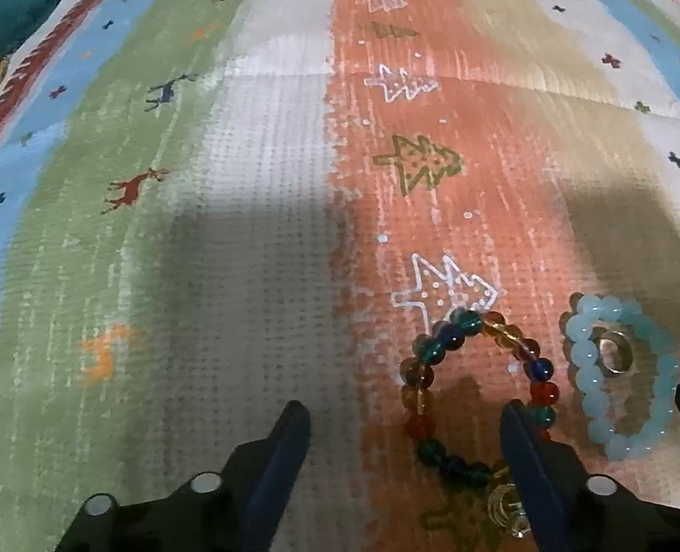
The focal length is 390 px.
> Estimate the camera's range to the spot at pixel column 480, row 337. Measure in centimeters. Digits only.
14.0
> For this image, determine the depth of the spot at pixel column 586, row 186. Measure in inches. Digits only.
6.9
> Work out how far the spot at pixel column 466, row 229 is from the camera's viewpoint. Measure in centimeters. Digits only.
16.2
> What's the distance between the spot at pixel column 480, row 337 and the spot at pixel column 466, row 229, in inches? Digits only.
1.9
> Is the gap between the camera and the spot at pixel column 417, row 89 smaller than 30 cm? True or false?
True.
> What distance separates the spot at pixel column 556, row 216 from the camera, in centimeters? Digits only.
16.6
